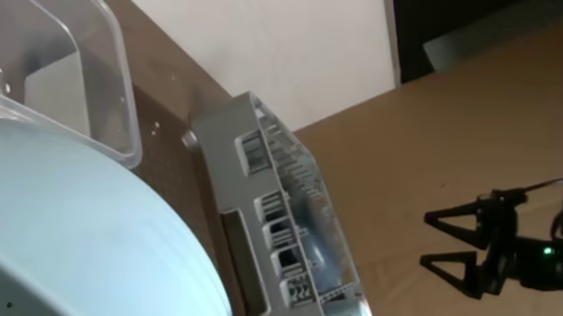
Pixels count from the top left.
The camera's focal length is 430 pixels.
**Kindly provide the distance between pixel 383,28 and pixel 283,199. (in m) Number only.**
0.499

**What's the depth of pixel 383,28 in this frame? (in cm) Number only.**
92.2

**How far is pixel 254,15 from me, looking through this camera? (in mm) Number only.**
741

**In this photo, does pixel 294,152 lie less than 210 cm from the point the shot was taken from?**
yes

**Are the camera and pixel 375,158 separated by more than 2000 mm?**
no

